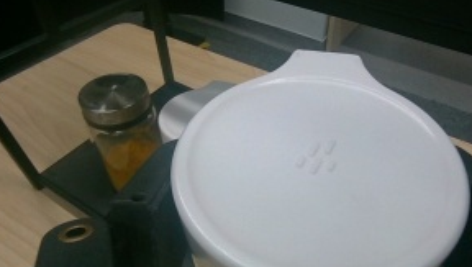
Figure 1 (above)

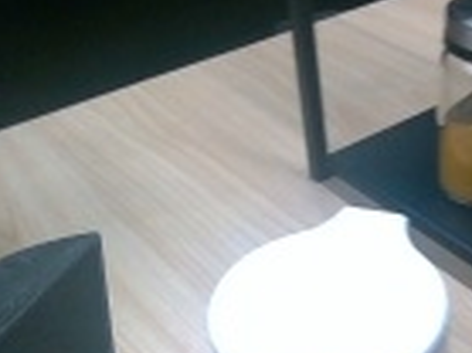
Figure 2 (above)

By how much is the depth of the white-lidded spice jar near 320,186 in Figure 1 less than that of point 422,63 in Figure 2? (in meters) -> 0.587 m
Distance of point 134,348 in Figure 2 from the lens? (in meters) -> approximately 0.403 m
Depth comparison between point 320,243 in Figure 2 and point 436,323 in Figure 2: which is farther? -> point 320,243 in Figure 2
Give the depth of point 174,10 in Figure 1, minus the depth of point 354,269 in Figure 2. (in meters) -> 1.780 m
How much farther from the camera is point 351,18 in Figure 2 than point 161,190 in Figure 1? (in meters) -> 0.695 m
